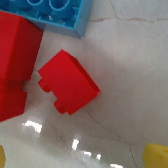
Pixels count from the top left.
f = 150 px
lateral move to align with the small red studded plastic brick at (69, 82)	0.2 centimeters to the left
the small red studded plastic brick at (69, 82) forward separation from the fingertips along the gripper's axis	0.9 centimeters
